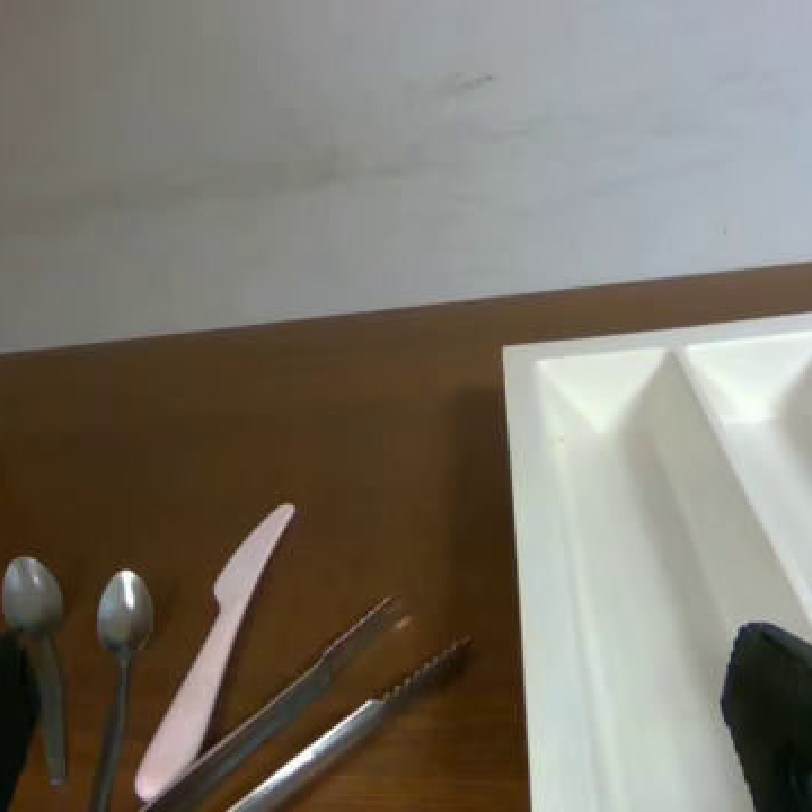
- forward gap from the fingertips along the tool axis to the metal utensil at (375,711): 13.1 centimeters.
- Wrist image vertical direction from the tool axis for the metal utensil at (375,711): Down.
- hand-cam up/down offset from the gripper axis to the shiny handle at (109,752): Down by 18.0 centimeters.
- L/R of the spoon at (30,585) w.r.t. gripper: Left.
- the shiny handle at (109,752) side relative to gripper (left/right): Left.
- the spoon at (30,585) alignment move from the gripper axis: Left by 17.7 centimeters; down by 16.7 centimeters.
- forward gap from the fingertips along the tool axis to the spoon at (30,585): 21.6 centimeters.
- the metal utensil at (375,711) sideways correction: Left by 0.4 centimeters.
